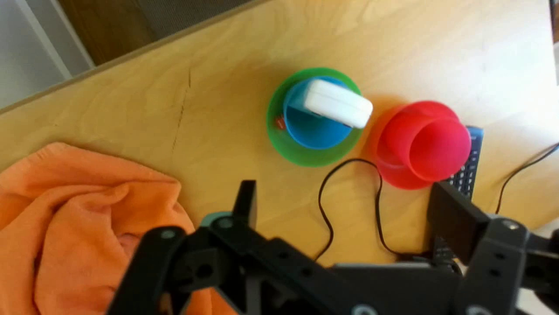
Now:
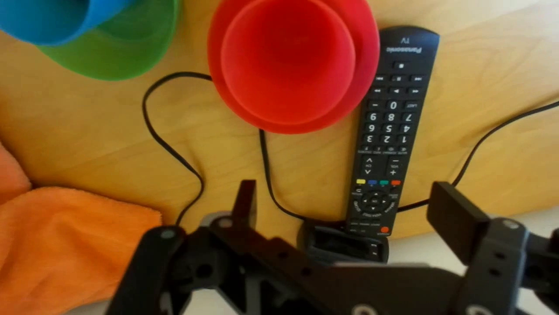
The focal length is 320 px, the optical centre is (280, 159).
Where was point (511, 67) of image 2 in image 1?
[513, 142]
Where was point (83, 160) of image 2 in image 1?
hidden
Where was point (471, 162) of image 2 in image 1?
[499, 200]
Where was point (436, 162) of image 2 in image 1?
[480, 202]
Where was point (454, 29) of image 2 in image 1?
[484, 124]
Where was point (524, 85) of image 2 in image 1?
[521, 151]
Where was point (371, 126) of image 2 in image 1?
[451, 181]
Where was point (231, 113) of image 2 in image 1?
[359, 182]
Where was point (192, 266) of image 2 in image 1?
on the gripper
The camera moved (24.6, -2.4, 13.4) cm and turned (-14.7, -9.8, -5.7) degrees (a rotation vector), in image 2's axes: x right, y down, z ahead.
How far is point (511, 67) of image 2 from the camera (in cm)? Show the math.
Match in image 1: (513, 142)
Lens distortion: small
Without the rotation = (513, 142) rotated by (14.7, 9.8, 5.7) degrees = (628, 78)
Shift in x = 628 - 511 = 117 px
Pixels from centre = 628 - 280 = 348 px
Depth = (focal length * move right - pixels from centre * move ahead) / shift = (320 * 24.6 - 348 * 13.4) / 117 = (7872 - 4663.2) / 117 = 3208.8 / 117 = 27.4 cm
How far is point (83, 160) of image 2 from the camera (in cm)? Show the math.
Match in image 1: hidden, so can't triangulate
Estimated depth ~ 35.0 cm
